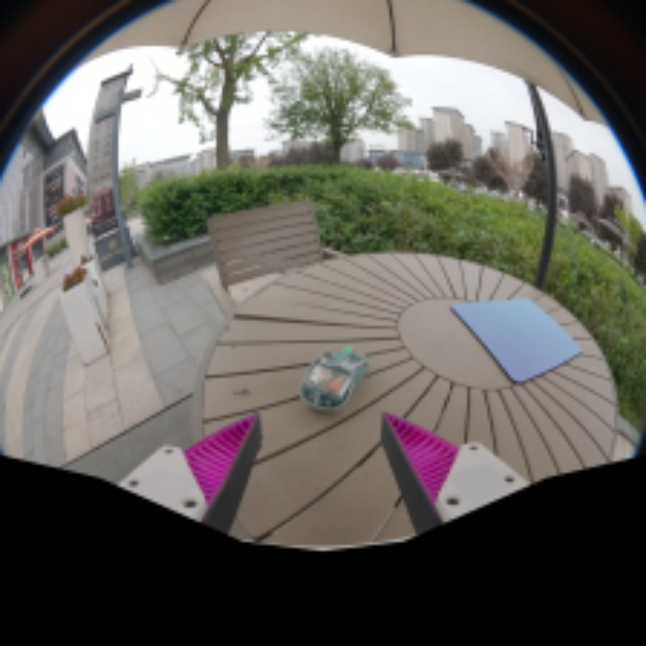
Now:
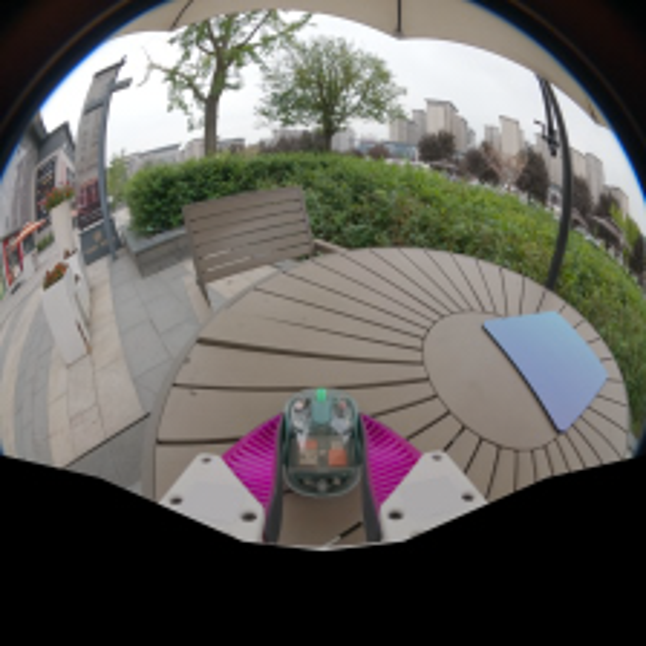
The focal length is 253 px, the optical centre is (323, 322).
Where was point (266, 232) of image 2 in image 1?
[281, 241]
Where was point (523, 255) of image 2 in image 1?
[520, 258]
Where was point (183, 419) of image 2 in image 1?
[226, 362]
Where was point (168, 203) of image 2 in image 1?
[184, 214]
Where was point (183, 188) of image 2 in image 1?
[197, 200]
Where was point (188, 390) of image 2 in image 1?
[230, 346]
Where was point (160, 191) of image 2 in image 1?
[175, 203]
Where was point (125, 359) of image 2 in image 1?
[145, 358]
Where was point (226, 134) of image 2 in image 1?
[236, 145]
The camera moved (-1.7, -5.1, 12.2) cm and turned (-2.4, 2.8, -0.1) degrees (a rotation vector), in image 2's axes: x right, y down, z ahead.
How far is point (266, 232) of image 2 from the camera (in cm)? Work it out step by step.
Same point in image 1: (281, 241)
Lens distortion: small
Without the rotation = (281, 241) rotated by (2.4, -2.8, 0.1) degrees = (268, 228)
Shift in y = 228 - 232 = -4 px, too small to triangulate
Depth ≈ 87.1 cm
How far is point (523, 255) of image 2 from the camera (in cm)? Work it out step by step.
Same point in image 1: (520, 258)
Lens distortion: too large to triangulate
Depth ≈ 115.3 cm
